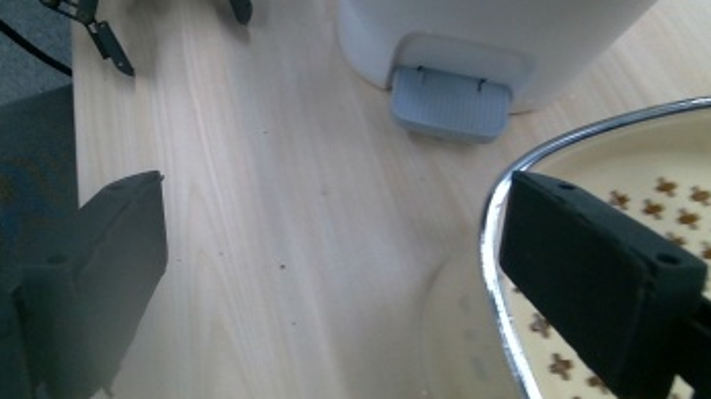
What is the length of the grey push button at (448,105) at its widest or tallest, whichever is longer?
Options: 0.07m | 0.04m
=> 0.07m
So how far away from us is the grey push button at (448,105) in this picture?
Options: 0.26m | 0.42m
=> 0.26m
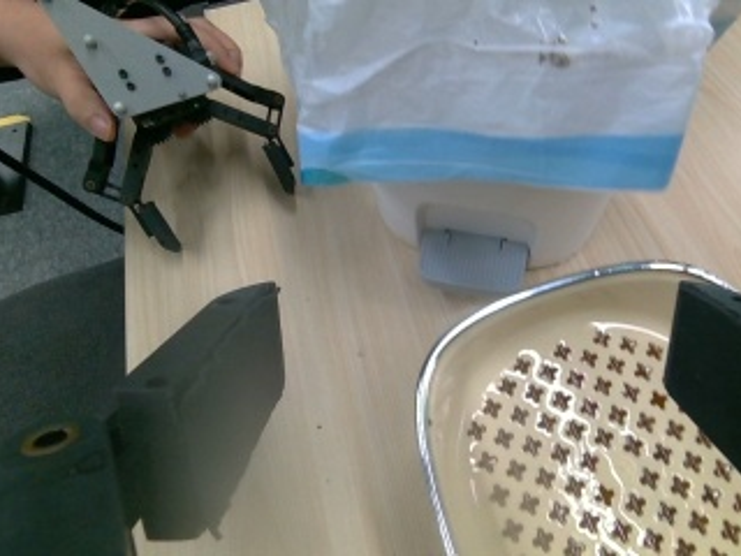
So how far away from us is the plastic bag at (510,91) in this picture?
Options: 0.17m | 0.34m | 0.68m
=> 0.17m
